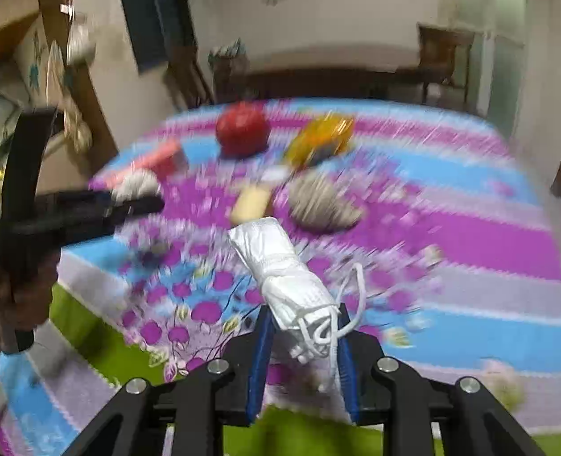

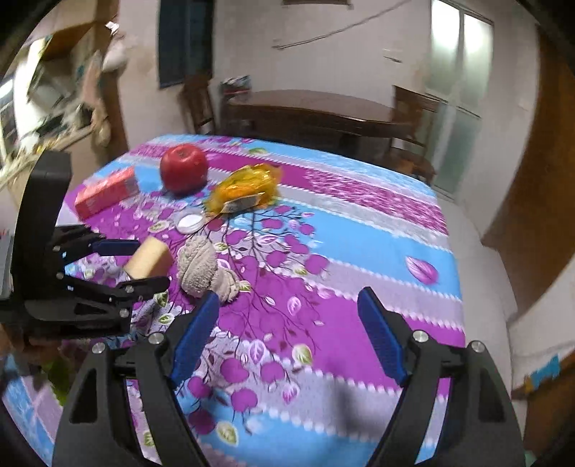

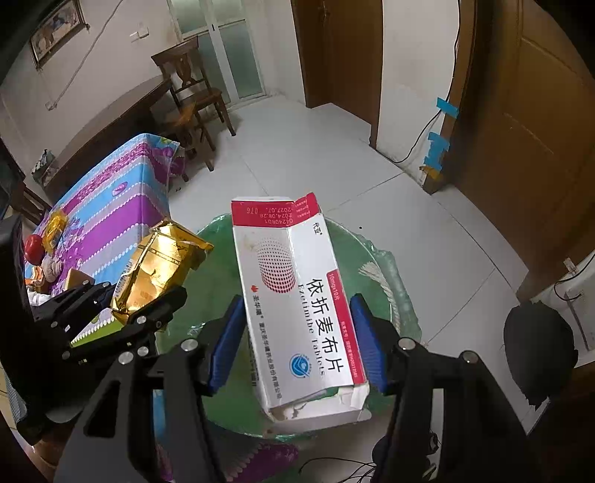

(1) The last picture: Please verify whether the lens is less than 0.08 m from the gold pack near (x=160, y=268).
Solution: Nope
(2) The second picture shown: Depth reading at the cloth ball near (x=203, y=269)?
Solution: Approx. 0.167 m
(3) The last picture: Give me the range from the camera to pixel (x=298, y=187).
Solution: Approx. 1.207 m
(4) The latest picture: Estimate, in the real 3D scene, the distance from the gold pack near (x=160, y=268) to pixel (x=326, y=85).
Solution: Approx. 2.003 m
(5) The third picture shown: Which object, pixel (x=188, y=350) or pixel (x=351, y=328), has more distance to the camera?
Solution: Pixel (x=351, y=328)
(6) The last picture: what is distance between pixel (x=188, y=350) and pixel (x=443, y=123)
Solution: Approx. 1.106 m
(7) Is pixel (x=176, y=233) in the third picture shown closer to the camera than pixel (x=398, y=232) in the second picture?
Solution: Yep
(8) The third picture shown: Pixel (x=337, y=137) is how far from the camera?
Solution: Approx. 1.413 m
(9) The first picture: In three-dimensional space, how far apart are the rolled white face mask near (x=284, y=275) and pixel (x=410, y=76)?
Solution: Approx. 1.034 m
